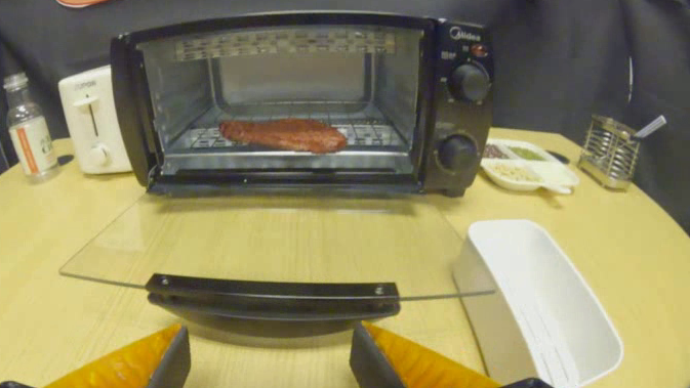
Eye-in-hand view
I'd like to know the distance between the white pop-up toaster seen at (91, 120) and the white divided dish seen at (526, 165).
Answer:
Roughly 22.8 inches.
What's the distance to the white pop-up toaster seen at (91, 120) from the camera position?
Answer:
Roughly 12.2 inches.
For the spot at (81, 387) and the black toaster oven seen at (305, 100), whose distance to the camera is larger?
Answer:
The black toaster oven seen at (305, 100).
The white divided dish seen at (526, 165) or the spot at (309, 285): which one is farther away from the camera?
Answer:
The white divided dish seen at (526, 165).
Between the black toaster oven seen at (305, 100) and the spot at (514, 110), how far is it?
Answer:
Roughly 21.6 inches.
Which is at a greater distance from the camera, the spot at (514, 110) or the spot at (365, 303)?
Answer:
The spot at (514, 110).
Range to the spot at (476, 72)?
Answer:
Roughly 10.0 inches.
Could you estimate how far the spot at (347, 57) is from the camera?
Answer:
Roughly 17.2 inches.
